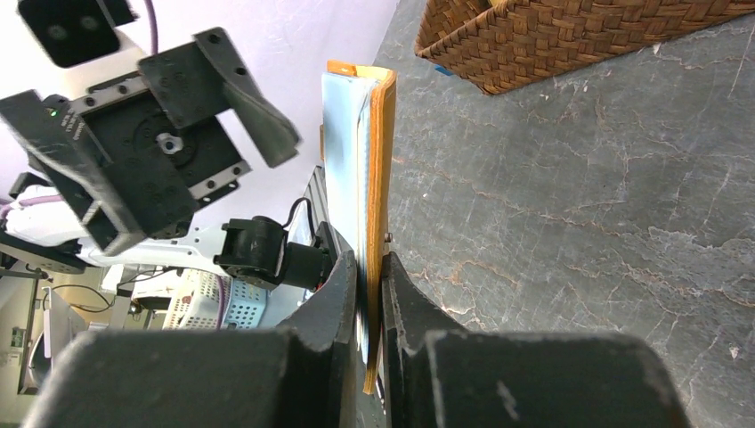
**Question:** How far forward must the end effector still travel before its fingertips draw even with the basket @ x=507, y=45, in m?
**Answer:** It's 0.16 m.

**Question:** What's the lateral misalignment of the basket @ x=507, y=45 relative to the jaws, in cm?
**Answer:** 9 cm to the right.

